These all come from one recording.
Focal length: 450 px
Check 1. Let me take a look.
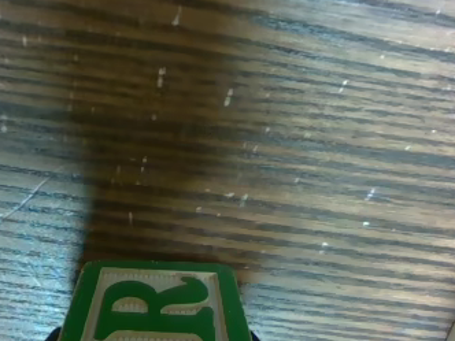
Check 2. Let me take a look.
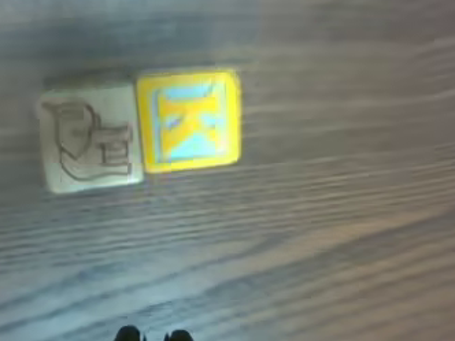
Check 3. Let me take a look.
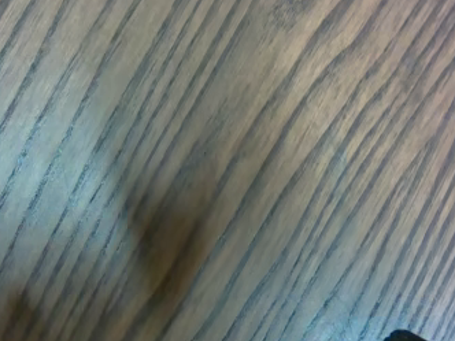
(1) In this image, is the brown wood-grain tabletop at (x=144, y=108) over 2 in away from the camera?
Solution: yes
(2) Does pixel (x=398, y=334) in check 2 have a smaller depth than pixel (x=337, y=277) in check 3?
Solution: no
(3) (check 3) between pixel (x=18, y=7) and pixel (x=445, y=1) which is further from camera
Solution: pixel (x=445, y=1)
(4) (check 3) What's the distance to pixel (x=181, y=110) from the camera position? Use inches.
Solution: about 5.8 in
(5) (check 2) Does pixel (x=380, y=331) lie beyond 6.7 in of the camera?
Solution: yes
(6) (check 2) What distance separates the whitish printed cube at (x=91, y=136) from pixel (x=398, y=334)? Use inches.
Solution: about 6.9 in
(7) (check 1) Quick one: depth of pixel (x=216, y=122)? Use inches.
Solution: about 3.3 in
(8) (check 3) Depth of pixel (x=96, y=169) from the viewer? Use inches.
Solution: about 5.6 in
